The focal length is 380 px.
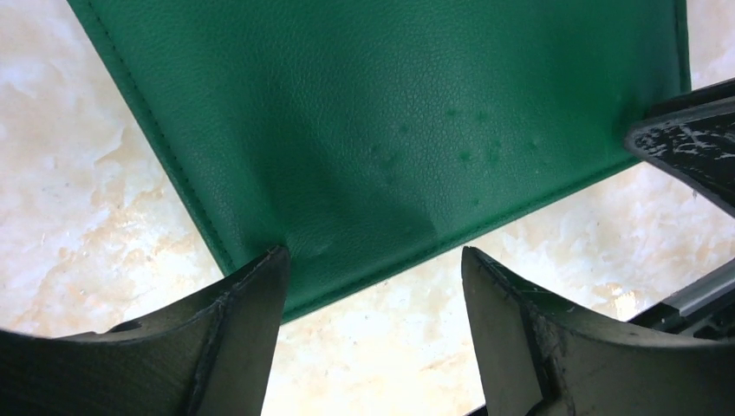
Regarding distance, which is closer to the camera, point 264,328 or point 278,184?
point 264,328

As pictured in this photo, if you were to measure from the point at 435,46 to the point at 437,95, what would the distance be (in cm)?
1.8

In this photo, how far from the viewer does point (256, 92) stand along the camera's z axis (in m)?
0.130

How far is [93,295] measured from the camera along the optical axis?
0.224 metres

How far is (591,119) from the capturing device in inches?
6.38

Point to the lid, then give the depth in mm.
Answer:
[390, 130], 142 mm

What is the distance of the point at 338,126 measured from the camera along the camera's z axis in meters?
0.138

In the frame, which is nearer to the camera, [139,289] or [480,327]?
[480,327]

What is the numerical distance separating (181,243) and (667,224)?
14.69 inches

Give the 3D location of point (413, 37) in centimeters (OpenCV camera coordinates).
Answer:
(1.4, -6.2, 13.5)

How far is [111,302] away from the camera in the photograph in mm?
227

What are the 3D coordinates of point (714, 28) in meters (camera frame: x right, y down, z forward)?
(0.248, -0.131, 0.270)

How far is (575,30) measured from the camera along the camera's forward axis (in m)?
0.150

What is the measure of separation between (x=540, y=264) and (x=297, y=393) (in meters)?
0.209

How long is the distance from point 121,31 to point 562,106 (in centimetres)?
16.6

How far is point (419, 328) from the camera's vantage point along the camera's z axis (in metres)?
0.283

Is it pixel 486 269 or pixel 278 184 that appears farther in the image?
pixel 278 184

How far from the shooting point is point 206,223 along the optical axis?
0.138 metres
